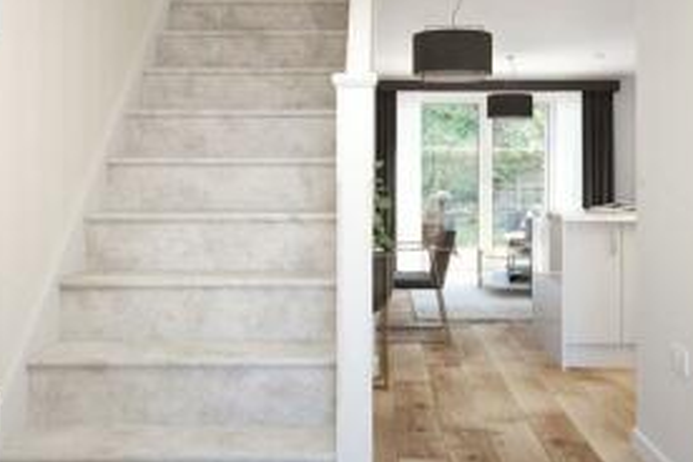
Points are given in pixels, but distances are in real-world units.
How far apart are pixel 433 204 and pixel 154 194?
812 centimetres

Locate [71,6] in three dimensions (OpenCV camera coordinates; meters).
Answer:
(-0.90, -0.74, 3.05)

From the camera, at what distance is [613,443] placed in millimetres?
4030

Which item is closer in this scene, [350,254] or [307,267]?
[350,254]

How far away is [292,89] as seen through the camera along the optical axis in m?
3.80

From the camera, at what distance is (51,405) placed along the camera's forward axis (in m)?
2.74

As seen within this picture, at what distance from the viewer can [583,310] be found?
5711 mm

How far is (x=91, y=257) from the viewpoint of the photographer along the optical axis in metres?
3.23

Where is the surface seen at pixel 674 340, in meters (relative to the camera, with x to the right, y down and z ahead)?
(1.19, 0.39, 3.37)

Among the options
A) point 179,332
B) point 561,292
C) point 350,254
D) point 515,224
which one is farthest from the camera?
point 515,224

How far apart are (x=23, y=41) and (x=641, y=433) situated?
9.10ft

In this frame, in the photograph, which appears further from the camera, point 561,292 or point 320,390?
point 561,292

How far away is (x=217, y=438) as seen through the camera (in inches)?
101

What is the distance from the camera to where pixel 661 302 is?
11.5 feet

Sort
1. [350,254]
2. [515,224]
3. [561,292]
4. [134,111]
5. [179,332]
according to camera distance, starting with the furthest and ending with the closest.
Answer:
[515,224]
[561,292]
[134,111]
[179,332]
[350,254]

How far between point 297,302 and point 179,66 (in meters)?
1.56

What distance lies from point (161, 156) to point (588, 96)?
27.9 ft

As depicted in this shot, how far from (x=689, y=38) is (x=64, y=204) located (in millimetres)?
2166

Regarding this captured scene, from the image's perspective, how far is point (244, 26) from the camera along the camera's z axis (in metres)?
4.25

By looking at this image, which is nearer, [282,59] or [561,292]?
[282,59]

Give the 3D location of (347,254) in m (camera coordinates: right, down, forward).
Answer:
(0.00, 0.06, 2.43)

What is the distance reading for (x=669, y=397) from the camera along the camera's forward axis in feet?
11.3

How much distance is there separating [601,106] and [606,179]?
89 cm
